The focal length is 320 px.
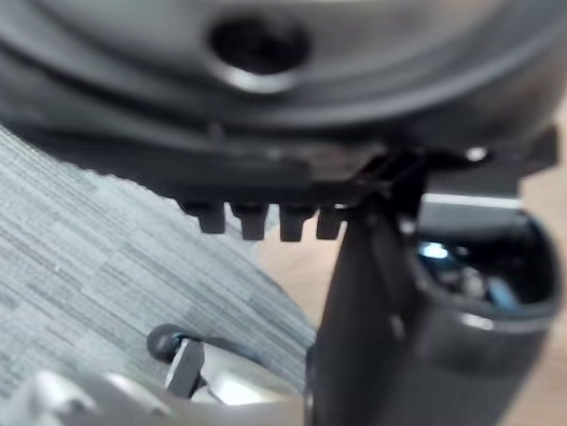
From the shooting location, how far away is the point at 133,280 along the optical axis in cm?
49.6

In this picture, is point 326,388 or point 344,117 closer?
point 344,117

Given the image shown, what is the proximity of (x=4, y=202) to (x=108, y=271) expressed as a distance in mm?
169

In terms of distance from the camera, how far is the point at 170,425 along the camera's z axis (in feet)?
0.235

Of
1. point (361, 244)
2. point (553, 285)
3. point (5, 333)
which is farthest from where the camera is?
point (5, 333)

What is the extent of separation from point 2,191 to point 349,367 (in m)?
0.586

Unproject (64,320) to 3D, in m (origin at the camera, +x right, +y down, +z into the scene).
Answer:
(-0.321, 0.158, 0.458)

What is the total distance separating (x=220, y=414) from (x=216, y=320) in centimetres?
44.9

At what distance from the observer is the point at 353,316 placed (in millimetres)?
62

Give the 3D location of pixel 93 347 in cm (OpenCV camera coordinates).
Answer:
(-28.3, 20.1, 46.2)

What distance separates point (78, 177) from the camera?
502 mm

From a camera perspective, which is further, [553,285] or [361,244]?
[361,244]

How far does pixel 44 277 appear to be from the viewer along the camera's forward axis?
1.516 ft

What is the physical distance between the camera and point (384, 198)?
0.061m

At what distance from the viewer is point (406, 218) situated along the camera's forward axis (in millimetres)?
53

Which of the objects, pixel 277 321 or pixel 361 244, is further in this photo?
pixel 277 321

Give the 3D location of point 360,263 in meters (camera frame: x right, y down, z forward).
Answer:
(0.015, 0.010, 0.061)

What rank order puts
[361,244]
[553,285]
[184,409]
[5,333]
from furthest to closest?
[5,333]
[184,409]
[361,244]
[553,285]

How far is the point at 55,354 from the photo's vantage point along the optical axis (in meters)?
0.446

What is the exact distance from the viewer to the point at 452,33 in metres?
0.041

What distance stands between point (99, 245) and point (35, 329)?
144 millimetres

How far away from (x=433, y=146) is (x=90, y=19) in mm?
48
